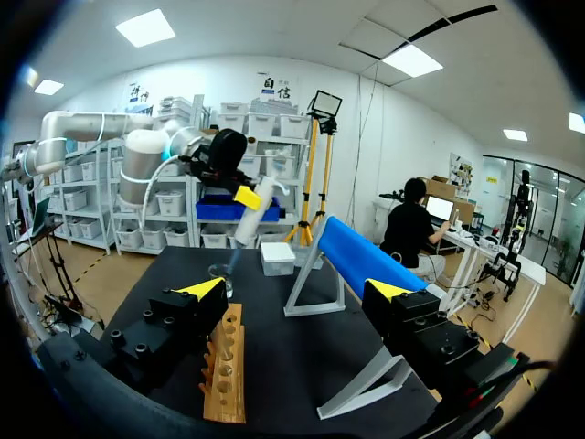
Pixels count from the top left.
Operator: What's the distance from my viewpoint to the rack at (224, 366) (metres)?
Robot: 0.20 metres
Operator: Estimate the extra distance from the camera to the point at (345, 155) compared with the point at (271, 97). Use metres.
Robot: 0.40 metres
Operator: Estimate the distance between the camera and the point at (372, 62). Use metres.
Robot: 1.80 metres
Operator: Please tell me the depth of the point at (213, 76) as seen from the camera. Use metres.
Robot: 1.85 metres
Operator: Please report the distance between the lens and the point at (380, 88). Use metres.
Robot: 2.35 metres
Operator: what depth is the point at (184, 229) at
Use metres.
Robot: 2.06 metres
